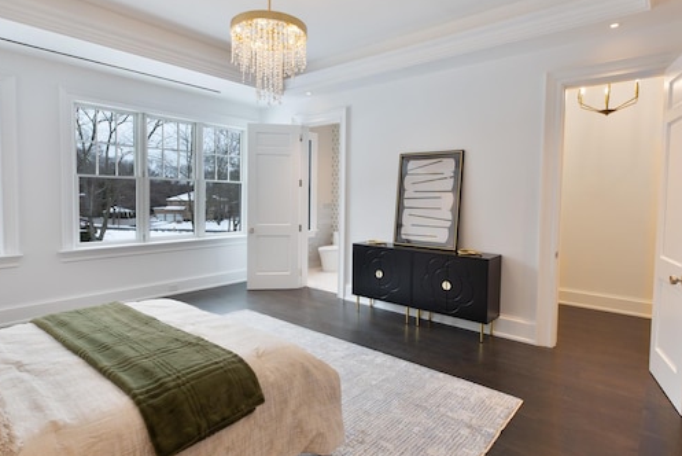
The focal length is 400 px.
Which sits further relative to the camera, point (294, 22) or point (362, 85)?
point (362, 85)

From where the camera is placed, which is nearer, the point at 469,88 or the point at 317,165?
the point at 469,88

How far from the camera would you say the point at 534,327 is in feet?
12.5

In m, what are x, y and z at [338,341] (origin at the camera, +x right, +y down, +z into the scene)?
(-0.03, 1.05, 3.74)

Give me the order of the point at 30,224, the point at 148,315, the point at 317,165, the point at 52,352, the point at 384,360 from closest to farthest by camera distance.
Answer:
the point at 52,352 < the point at 148,315 < the point at 384,360 < the point at 30,224 < the point at 317,165

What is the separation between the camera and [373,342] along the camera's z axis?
3.74 m

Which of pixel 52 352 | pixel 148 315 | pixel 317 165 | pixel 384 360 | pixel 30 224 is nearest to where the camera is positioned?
pixel 52 352

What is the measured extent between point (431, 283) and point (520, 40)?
7.64ft

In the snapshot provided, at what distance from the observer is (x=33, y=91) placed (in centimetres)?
391

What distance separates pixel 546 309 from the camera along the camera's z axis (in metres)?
3.72

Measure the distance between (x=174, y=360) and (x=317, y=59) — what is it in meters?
4.03

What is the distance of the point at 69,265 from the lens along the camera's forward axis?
4305mm

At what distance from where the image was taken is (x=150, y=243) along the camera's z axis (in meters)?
4.96

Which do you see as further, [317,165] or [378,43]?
[317,165]

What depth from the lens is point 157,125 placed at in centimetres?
508

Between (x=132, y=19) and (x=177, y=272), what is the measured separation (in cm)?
304

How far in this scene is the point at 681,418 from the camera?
2583 millimetres

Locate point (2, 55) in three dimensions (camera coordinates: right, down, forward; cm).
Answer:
(-323, -164, 369)

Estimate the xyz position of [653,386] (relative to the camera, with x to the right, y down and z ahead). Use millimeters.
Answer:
(2249, 1138, 2978)

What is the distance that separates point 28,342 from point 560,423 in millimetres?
2987

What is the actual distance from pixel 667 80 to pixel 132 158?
211 inches

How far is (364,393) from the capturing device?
2.79m

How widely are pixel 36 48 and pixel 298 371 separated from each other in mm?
3912
